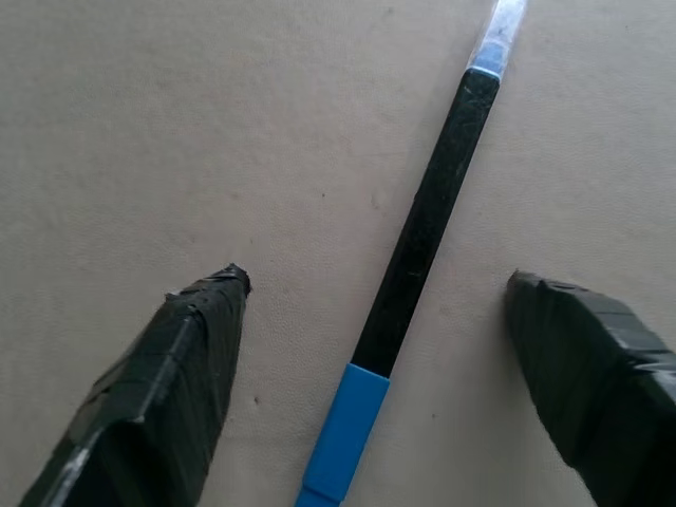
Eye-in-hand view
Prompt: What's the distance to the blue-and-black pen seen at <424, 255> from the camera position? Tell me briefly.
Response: Approximately 100 millimeters.

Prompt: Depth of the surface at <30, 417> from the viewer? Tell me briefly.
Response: About 98 millimeters.

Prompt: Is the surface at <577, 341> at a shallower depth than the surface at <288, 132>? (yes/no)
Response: Yes.

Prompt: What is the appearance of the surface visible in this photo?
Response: The surface is plain and greyish-beige, with a few small dark specks.

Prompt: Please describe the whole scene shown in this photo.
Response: A slender, pen-like object with a black middle, a blue section at one end and a clear, shiny section at the other lies diagonally on a plain greyish-beige surface. Two dark gripper fingers, which appear to be wrapped in black tape, extend into view on either side of it.

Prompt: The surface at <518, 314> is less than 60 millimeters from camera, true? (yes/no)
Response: No.

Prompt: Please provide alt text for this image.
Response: A slender black and blue pen-like object lies on a pale surface between two black gripper fingers.

